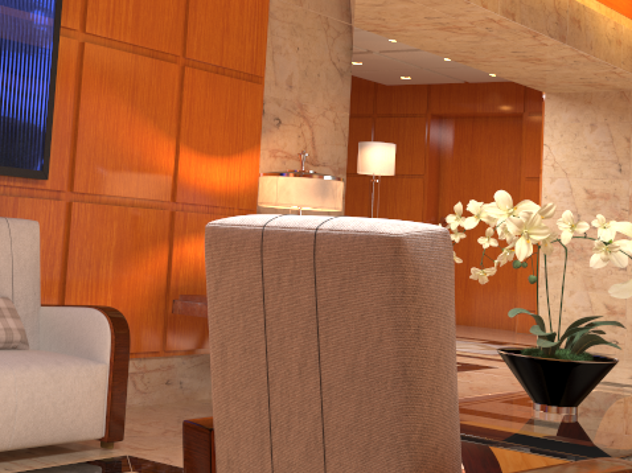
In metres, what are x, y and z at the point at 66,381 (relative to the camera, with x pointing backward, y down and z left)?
(-4.68, 0.58, 0.99)

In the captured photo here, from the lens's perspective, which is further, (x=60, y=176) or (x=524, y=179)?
(x=524, y=179)

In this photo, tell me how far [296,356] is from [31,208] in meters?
3.73

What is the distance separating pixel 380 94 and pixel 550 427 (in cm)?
1288

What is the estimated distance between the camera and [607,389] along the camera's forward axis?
422cm

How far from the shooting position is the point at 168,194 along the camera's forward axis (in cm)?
631

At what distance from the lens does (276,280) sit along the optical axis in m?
2.01

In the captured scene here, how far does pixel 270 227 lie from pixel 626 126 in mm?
11237

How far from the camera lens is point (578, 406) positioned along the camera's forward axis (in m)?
3.66

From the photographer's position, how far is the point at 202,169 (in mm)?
6549

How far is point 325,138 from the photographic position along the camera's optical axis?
25.2 feet

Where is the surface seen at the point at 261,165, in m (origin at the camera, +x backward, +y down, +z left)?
(-7.10, -0.43, 0.33)

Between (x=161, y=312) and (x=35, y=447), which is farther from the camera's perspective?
(x=161, y=312)

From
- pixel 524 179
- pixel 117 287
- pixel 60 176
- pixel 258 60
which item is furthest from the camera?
pixel 524 179

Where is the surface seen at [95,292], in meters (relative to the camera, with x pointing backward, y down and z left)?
(-5.87, 0.29, 1.10)

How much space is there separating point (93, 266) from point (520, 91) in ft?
32.2

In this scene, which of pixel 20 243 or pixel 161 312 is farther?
pixel 161 312

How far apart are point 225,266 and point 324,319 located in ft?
0.94

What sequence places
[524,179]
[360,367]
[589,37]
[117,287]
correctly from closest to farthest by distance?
[360,367], [117,287], [589,37], [524,179]

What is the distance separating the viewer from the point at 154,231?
6222 mm

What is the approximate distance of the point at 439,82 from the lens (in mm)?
14241

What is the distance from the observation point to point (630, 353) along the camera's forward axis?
12.6 metres

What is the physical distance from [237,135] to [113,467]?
2.65 m
